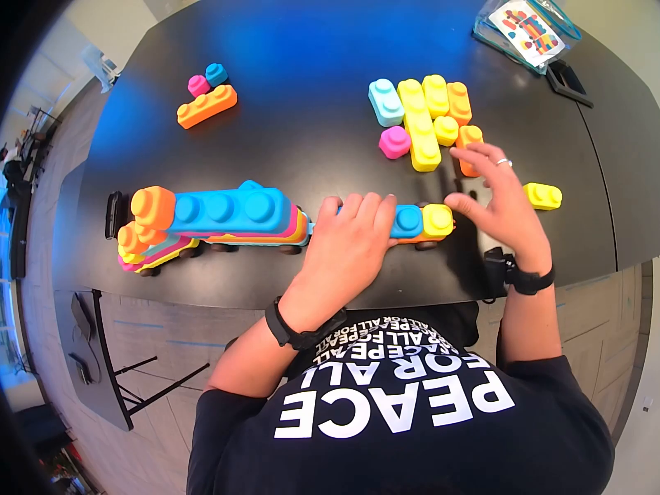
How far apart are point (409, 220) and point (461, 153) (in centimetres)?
12.0

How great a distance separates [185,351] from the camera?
44.01 inches

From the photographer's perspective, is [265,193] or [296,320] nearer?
[265,193]

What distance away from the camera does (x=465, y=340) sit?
0.499 metres

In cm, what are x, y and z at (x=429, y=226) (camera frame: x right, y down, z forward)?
(13.1, -2.8, 31.7)

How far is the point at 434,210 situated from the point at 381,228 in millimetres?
81

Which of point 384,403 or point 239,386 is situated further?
point 239,386

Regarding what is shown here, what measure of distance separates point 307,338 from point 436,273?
22.4 centimetres

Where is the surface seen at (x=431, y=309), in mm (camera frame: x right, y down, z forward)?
(199, 124, 463)

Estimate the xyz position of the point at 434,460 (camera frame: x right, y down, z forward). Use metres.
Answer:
(0.073, 0.165, 0.132)

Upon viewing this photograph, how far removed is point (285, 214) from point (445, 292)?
0.283 m

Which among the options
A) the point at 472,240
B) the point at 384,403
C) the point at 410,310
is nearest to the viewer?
the point at 384,403

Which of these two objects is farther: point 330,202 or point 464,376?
point 330,202

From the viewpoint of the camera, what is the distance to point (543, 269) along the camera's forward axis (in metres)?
0.241

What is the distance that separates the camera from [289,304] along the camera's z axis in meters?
0.295

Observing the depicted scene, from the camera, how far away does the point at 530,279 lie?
24.8cm

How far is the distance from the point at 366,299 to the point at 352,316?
0.035 meters

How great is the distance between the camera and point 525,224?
23.9cm

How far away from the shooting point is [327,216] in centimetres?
30.4

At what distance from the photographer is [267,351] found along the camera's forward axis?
11.56 inches

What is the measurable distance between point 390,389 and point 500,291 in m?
0.267

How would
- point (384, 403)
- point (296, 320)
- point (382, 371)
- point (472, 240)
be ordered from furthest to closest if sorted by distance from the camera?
point (472, 240) → point (296, 320) → point (382, 371) → point (384, 403)

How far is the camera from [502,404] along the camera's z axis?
0.536ft
